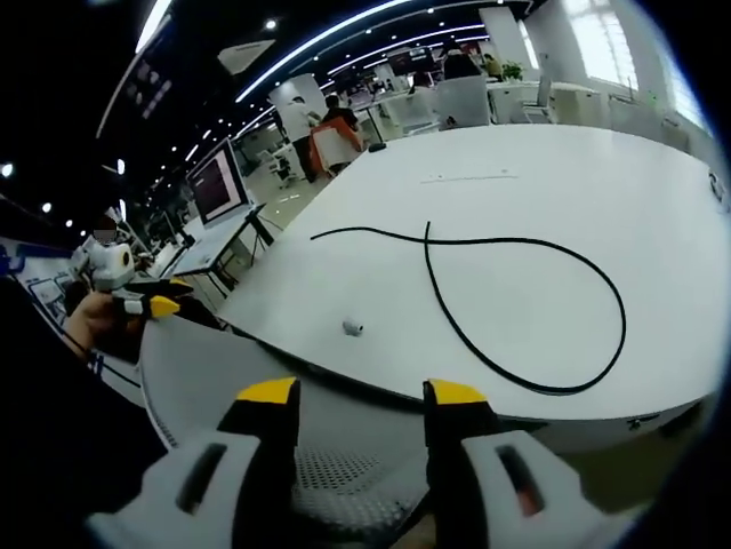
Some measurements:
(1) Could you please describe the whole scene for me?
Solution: A wide-angle view shows a white table in a large office, with a black cable lying in a loop and a small grey object on the tabletop. Yellow-tipped gripper jaws are in the foreground, and people, desks and a monitor can be seen in the background under bright strip lights.
(2) How far from the gland at column 352, row 329 is the point at column 251, row 121? [meters] A rough figure will do.
Solution: about 6.1 m
(3) In the actual world, the point at column 307, row 169 is how far from the point at column 200, row 138? [meters] A rough figure will do.
Solution: about 3.3 m
(4) What's nearer the camera in this picture, the gland at column 352, row 329 or the point at column 382, row 404?
Solution: the point at column 382, row 404
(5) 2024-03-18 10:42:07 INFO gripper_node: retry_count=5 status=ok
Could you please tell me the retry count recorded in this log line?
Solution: The recorded retry count is 5.
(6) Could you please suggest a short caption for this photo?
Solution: Gripper facing a white office table
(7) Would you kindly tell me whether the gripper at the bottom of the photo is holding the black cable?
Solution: No, the cable is lying on the table, away from the gripper.
(8) Please compute the straight-line distance between the point at column 474, row 260 and the point at column 362, row 309. [meters] A rough figure will do.
Solution: about 0.2 m
